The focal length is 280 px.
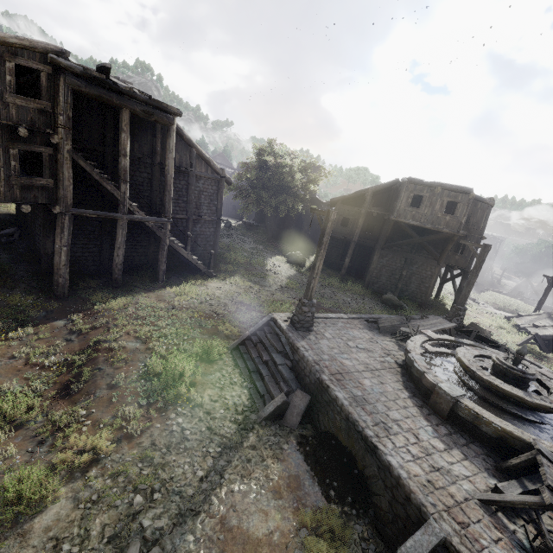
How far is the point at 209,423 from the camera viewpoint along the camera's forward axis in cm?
782

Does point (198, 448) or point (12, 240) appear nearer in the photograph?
point (198, 448)

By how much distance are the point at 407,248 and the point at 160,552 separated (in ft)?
78.2

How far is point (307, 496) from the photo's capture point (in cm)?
650

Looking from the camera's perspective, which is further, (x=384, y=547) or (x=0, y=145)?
(x=0, y=145)

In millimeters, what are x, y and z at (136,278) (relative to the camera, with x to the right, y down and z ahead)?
(-8133, 125, 16016)

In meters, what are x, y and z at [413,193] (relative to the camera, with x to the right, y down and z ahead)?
(10.21, -6.22, 20.61)

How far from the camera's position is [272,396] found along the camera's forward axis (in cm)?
884

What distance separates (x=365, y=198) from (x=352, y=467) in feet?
69.0

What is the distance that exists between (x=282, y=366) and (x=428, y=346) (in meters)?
6.12

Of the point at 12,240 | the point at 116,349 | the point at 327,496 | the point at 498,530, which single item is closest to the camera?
the point at 498,530

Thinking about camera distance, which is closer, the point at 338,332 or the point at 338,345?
the point at 338,345

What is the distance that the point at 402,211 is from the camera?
69.2ft

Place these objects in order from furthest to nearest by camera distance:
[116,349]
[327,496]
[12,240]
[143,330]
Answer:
1. [12,240]
2. [143,330]
3. [116,349]
4. [327,496]

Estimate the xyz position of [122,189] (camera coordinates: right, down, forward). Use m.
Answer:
(-7.39, -4.16, 13.24)

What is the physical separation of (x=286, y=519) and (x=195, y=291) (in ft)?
39.4

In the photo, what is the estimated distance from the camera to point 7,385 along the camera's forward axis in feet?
26.8

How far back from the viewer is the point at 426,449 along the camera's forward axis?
664cm

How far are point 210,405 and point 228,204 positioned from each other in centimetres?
4603

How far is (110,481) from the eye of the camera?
590 centimetres

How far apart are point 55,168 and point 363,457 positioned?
49.3 feet

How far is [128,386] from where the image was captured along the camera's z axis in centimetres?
844

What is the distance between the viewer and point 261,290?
18.7 meters
